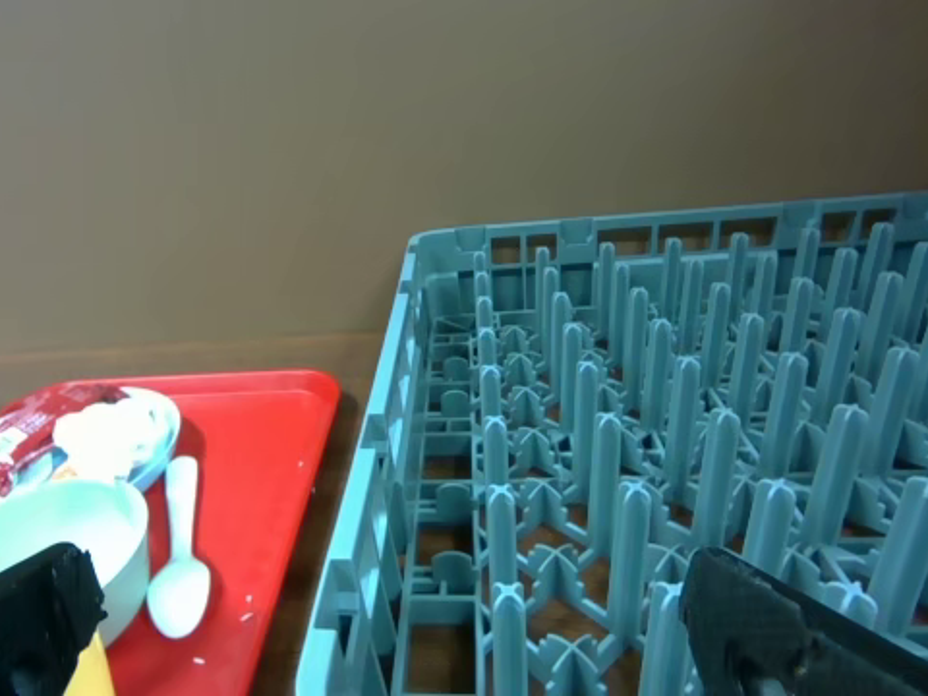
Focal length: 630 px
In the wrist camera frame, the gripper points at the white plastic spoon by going down.
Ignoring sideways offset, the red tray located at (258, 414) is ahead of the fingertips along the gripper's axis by 36.9cm.
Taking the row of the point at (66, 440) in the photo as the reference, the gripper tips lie below it.
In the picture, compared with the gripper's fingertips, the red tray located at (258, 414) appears higher.
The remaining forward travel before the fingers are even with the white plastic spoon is 18.4cm.
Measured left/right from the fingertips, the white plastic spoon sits 11.4cm left.
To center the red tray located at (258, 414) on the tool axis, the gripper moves 10.7cm left and 19.1cm down.
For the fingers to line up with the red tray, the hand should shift 10.7cm left.
